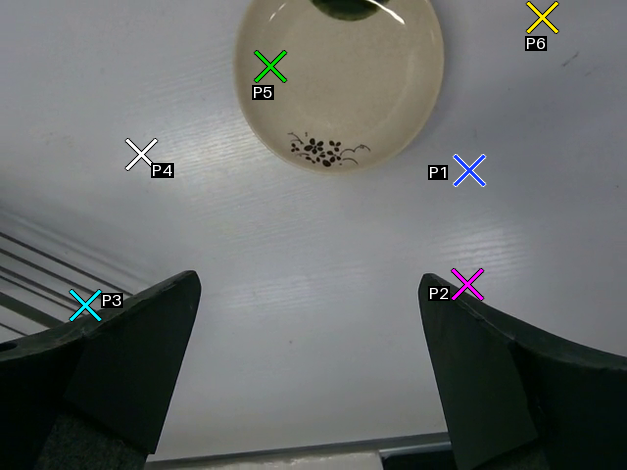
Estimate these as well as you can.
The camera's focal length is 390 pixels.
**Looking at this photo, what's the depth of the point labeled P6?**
The depth is 10.6 inches.

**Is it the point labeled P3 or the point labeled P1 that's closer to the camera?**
The point labeled P1 sits closer.

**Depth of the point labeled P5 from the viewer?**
It's about 11.7 inches away.

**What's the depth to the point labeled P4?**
Estimated at 13.5 inches.

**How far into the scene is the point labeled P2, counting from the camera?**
Depth: 13.4 inches.

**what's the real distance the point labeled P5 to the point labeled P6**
7.9 inches

